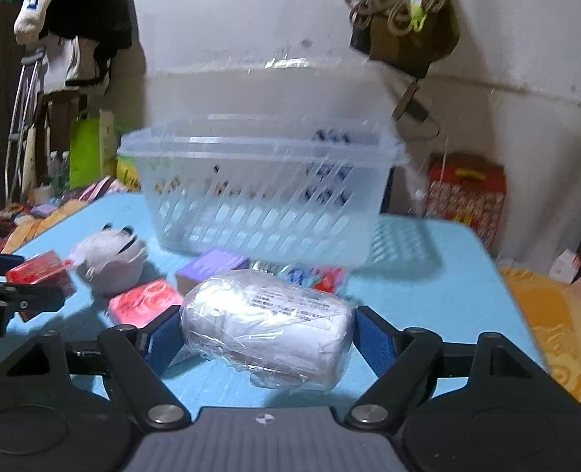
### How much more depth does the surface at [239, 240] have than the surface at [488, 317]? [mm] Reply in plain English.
It's 67 mm farther away.

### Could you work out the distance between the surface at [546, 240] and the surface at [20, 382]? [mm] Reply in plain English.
Approximately 1356 mm.

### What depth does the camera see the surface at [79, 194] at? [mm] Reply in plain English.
About 997 mm.

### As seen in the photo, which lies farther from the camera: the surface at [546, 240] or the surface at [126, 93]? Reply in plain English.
That's the surface at [126, 93].

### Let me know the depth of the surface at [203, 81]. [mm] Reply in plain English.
Maybe 1095 mm.

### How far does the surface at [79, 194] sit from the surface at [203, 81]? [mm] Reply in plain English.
My estimate is 578 mm.

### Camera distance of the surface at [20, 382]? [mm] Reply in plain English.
The depth is 51 mm.

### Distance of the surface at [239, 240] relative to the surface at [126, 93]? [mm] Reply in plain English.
Looks like 1174 mm.

